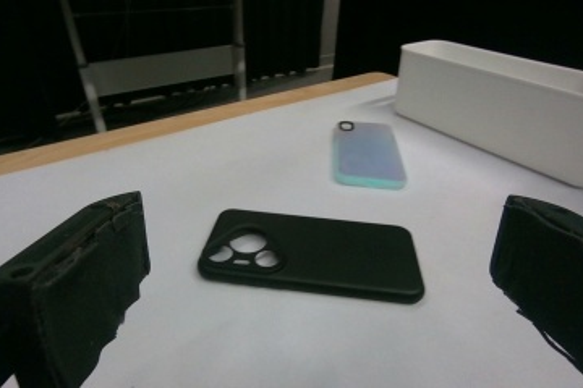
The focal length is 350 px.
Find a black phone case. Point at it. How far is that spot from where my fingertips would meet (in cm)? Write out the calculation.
Where the fingertips would meet: at (316, 218), depth: about 11.4 cm
Black phone case: at (342, 257), depth: about 26.6 cm
Ahead = object depth - fingertip depth = 26.6 - 11.4 = 15.2 cm
Right of the fingertips: about 3.3 cm
Down from the fingertips: about 4.0 cm
Distance = sqrt(ahead^2 + right^2 + down^2) = sqrt(15.2^2 + 3.3^2 + 4.0^2) = 16.1 cm
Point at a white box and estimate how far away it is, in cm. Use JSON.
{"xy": [540, 112], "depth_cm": 37.6}
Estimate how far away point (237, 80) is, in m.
1.920
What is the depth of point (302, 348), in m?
0.215
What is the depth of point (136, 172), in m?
0.374
